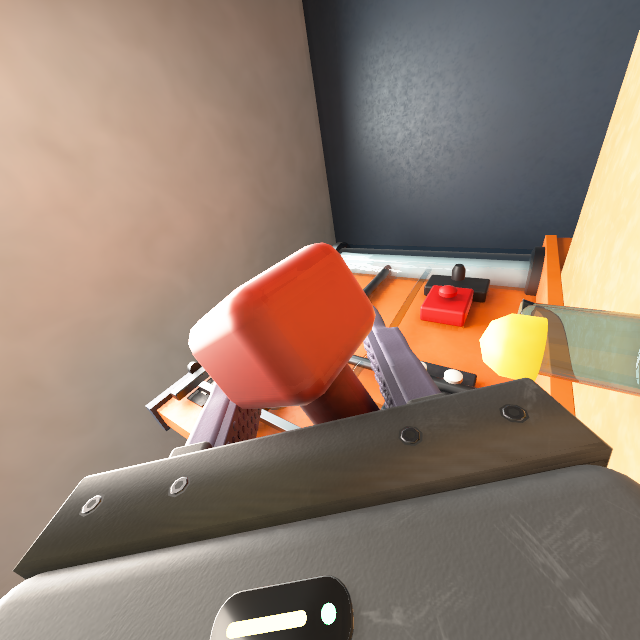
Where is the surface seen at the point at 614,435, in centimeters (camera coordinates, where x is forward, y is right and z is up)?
(40.1, 43.1, -16.9)

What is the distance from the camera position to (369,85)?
2634mm

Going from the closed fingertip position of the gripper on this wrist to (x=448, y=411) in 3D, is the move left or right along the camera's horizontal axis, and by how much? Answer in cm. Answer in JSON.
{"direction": "right", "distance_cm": 3.2}

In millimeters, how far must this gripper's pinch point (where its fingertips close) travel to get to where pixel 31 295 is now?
1972

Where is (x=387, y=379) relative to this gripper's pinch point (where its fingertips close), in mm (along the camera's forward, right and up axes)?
(-61, 27, -11)

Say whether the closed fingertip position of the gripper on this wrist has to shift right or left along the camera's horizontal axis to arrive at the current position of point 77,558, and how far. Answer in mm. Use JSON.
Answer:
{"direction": "left", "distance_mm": 40}

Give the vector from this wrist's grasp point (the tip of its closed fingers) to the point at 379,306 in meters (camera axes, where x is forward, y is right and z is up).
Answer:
(1.721, 0.412, 0.101)

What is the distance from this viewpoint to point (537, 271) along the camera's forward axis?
1635 millimetres

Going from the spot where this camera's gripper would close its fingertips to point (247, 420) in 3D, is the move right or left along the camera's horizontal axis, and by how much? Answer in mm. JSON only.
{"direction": "left", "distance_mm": 23}

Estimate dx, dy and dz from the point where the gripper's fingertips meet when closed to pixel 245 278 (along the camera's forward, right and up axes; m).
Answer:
(2.428, -0.698, 0.400)

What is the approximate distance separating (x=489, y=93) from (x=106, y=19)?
2652mm

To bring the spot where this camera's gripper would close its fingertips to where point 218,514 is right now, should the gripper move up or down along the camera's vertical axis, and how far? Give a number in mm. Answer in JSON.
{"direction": "down", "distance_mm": 28}

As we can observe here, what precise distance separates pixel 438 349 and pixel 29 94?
2350mm

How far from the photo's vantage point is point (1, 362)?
1380 millimetres

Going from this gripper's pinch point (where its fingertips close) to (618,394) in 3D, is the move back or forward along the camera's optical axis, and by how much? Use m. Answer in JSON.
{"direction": "forward", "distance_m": 0.262}

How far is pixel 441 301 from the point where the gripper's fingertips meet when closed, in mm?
1632

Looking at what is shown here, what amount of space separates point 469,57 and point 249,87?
5.859 feet

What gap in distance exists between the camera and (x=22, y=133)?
1308 millimetres

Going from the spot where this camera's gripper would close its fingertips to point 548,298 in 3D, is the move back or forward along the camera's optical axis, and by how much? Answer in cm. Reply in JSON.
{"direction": "forward", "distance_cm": 109.3}

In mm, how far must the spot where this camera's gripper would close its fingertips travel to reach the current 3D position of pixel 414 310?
1722
